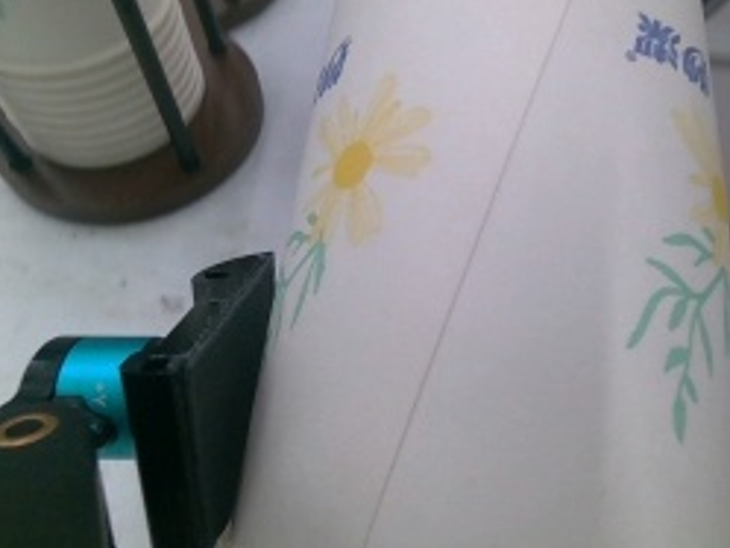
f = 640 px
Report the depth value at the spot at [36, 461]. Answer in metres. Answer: 0.064
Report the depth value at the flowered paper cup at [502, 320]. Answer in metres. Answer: 0.059
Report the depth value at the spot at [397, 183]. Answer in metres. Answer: 0.066
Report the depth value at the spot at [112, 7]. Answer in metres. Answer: 0.207
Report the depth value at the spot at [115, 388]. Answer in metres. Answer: 0.077
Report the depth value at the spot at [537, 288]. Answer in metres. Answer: 0.059
